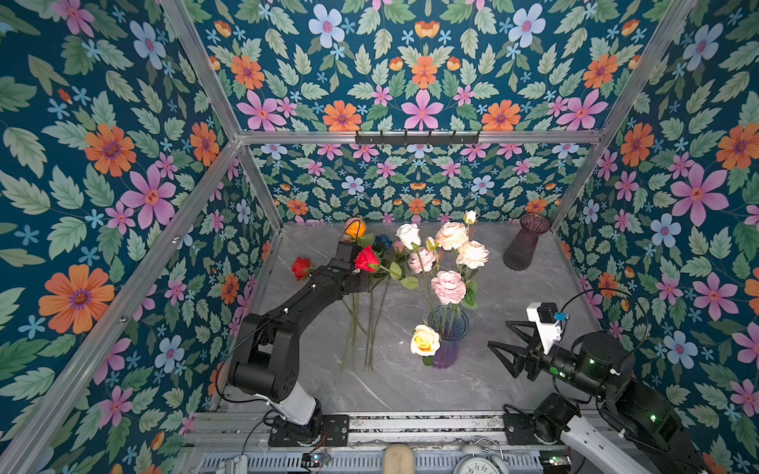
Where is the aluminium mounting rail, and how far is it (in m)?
(468, 428), 0.767 m
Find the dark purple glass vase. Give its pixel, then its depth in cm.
(519, 255), 107.8 cm
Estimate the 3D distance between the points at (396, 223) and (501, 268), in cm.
47.0
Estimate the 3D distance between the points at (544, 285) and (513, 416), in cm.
46.9
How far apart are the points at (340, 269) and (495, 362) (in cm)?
54.6
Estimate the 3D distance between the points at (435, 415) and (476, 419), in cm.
10.9
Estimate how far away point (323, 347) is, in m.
0.894
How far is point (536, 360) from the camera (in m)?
0.532
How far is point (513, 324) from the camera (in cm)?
65.0
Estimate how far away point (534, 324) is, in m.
0.544
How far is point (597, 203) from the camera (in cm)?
100.7
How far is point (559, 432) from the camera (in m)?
0.638
